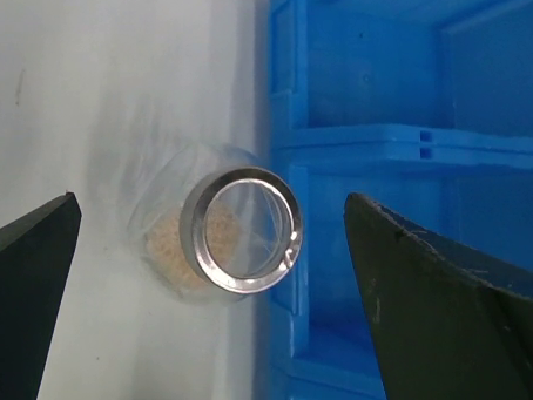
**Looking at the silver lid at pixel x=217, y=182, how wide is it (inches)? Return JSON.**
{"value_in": 2.6}

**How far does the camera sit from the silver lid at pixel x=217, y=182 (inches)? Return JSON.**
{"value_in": 9.5}

